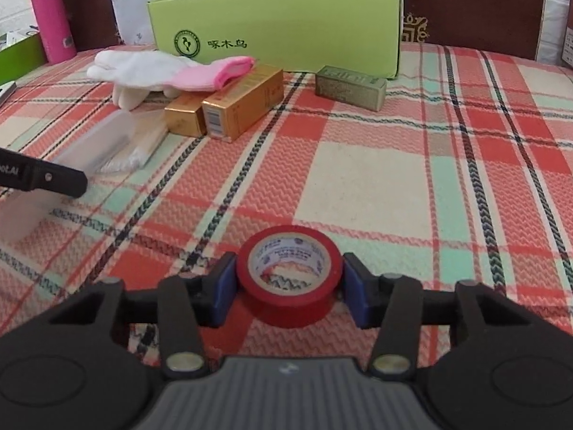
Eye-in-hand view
Before I do anything, I need to know how wide the red tape roll is. I need it in inches. Just the number.
1.5
Jaw opening for the small olive box near column 338, row 84 (inches)? Just the number.
1.1
The red tape roll — depth (inches)? Just the number.
4.8
